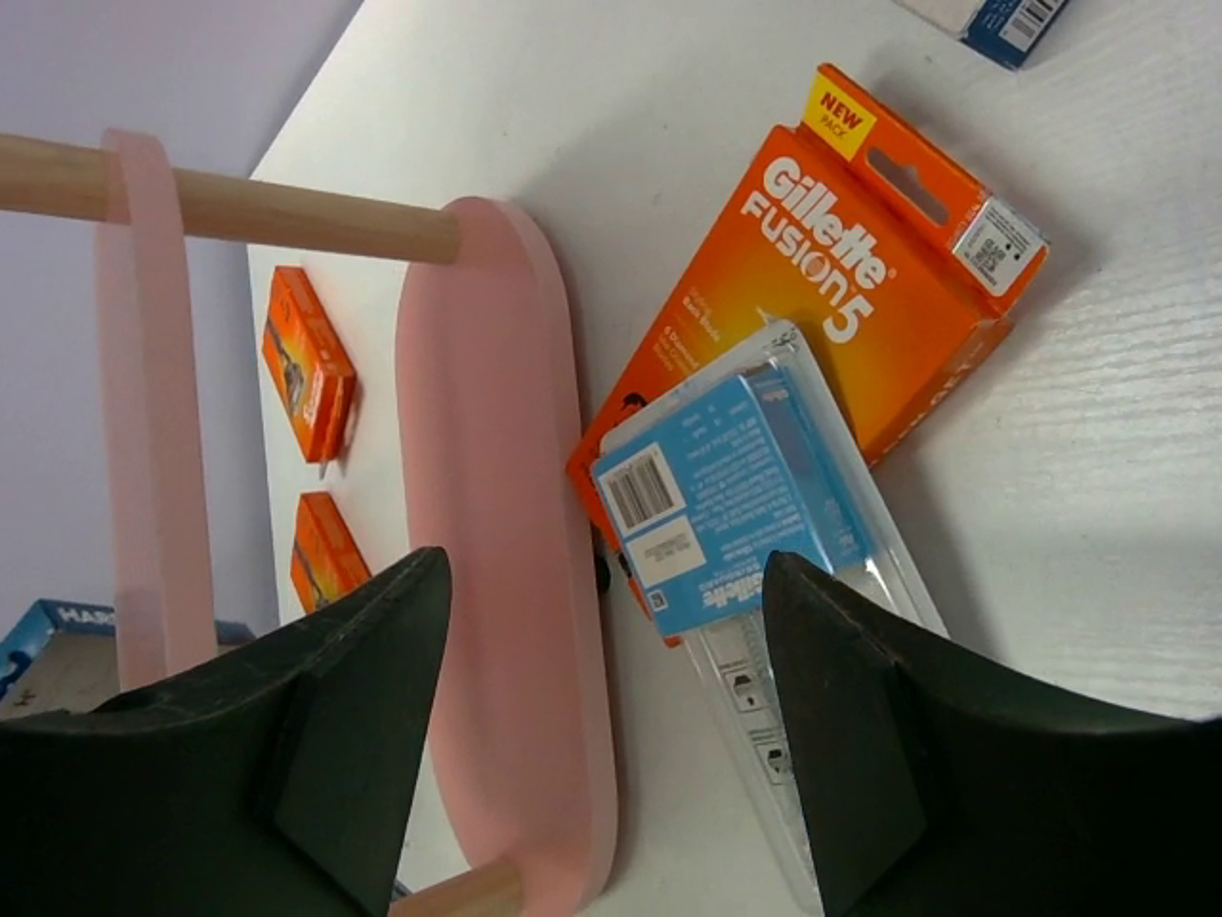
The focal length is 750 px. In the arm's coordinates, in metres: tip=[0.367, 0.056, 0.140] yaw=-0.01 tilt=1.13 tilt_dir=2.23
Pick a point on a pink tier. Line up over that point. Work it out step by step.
Pink tier: pixel (489, 421)
Spot straight below the gripper: (953, 495)
Error right in the image ~ -0.235 m
Error up in the image ~ 0.016 m
Image right, in the arm's axes = (cos(yaw), sin(yaw)) = (cos(-0.01), sin(-0.01)) = (1.000, -0.010)
Image up, in the arm's axes = (-sin(yaw), cos(yaw)) = (0.010, 1.000)
Move = error right * image right + error up * image up = -0.235 * (1.000, -0.010) + 0.016 * (0.010, 1.000) = (-0.235, 0.018) m
Target = tip + move = (0.367, 0.056) + (-0.235, 0.018) = (0.132, 0.074) m
Distance to move = sqrt((-0.235)**2 + 0.018**2) = 0.236 m
Lined up already (within 0.02 m)? 0.236 >= 0.02, so no
